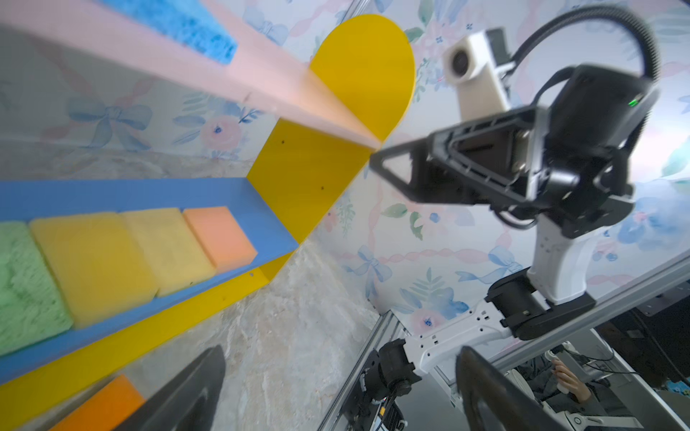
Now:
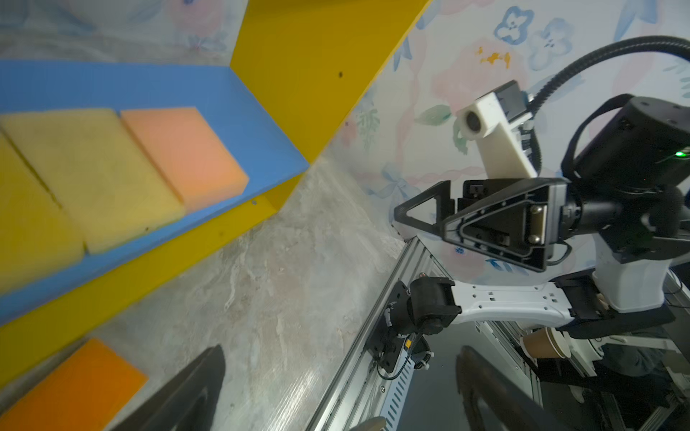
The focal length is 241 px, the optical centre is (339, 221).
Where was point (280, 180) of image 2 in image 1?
[276, 255]
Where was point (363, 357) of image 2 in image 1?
[339, 420]
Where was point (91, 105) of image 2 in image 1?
[162, 204]
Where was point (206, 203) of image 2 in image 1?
[227, 269]
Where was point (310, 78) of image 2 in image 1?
[302, 188]
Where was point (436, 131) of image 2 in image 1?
[398, 221]
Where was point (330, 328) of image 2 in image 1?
[309, 389]
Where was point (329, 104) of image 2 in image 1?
[314, 204]
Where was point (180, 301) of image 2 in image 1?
[186, 353]
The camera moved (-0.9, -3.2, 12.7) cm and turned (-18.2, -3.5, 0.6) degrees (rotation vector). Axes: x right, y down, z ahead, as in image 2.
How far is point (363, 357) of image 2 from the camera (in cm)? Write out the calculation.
Same point in image 1: (339, 420)
Lens distortion: small, but non-square pixels can throw off triangulation
Estimated depth ≈ 44.4 cm
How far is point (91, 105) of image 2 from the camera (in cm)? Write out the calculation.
Same point in image 1: (162, 204)
Lens distortion: small, but non-square pixels can throw off triangulation
Estimated depth ≈ 23.6 cm
